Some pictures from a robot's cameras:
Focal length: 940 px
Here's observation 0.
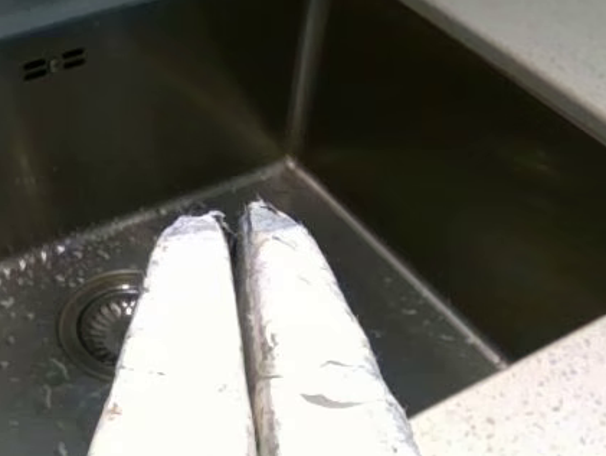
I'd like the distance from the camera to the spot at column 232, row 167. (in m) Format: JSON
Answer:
{"answer_m": 0.860}
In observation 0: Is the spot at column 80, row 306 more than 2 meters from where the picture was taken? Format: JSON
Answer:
{"answer": false}
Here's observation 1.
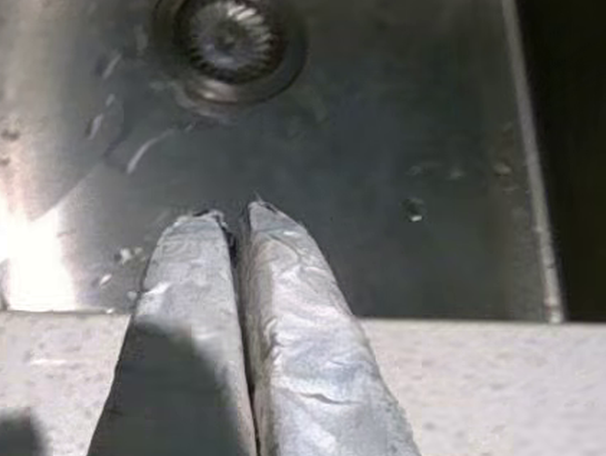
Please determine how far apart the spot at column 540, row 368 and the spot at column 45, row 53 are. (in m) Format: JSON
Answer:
{"answer_m": 0.406}
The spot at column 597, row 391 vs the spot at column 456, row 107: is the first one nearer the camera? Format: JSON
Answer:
{"answer": true}
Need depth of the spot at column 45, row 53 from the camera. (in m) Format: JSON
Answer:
{"answer_m": 0.654}
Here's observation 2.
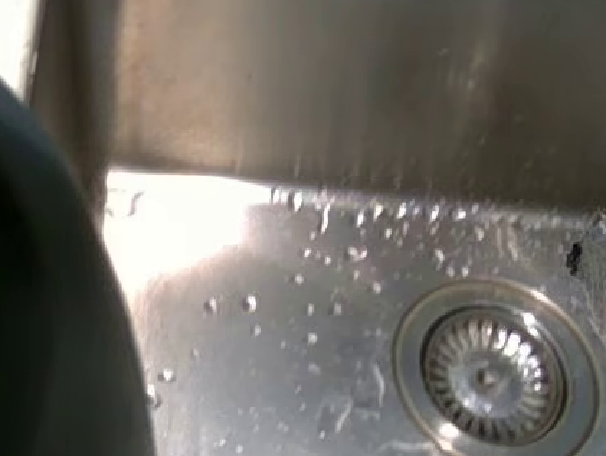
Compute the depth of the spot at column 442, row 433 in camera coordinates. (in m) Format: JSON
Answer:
{"answer_m": 0.517}
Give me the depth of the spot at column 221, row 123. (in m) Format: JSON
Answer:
{"answer_m": 0.513}
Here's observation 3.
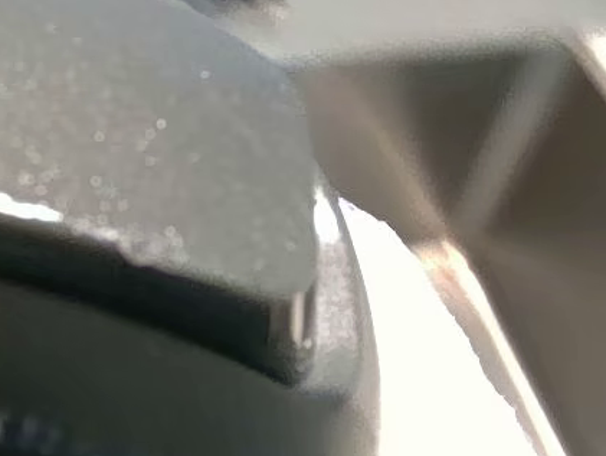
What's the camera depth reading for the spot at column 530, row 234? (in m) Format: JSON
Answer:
{"answer_m": 0.711}
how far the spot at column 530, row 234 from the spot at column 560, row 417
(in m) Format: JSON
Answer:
{"answer_m": 0.133}
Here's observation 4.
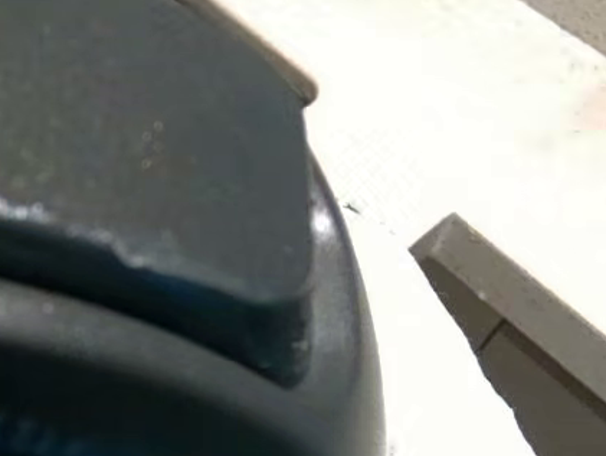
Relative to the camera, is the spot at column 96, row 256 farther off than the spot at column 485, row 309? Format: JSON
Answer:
{"answer": false}
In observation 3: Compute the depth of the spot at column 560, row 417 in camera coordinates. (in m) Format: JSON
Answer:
{"answer_m": 0.699}
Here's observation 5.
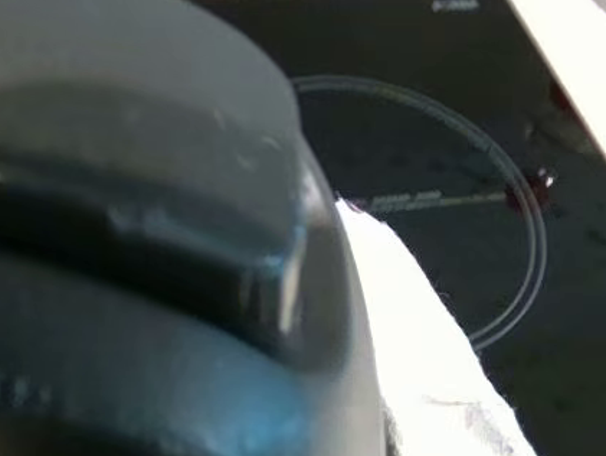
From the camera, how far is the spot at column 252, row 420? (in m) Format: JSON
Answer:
{"answer_m": 0.065}
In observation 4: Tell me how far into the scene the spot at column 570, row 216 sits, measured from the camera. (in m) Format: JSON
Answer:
{"answer_m": 0.543}
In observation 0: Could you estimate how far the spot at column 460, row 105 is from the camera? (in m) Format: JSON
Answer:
{"answer_m": 0.725}
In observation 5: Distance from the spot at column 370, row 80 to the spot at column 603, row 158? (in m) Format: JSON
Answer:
{"answer_m": 0.143}
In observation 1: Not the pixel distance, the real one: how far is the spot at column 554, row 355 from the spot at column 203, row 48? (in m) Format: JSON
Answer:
{"answer_m": 0.372}
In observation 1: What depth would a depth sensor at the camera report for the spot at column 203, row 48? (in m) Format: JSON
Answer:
{"answer_m": 0.701}
